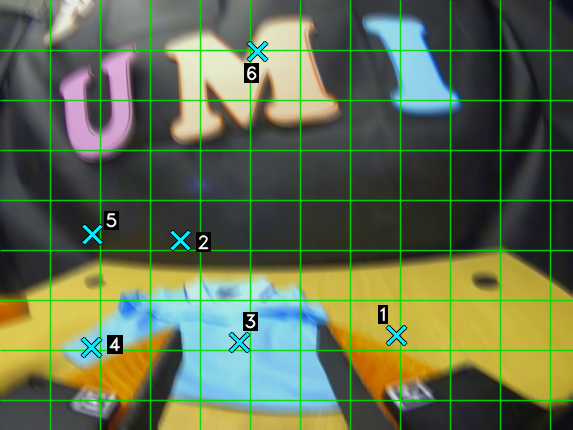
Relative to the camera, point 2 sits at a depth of 59.6 cm.
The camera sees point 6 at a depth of 49.4 cm.
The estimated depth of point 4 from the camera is 27.1 cm.
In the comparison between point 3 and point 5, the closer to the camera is point 3.
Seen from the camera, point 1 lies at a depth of 31.8 cm.
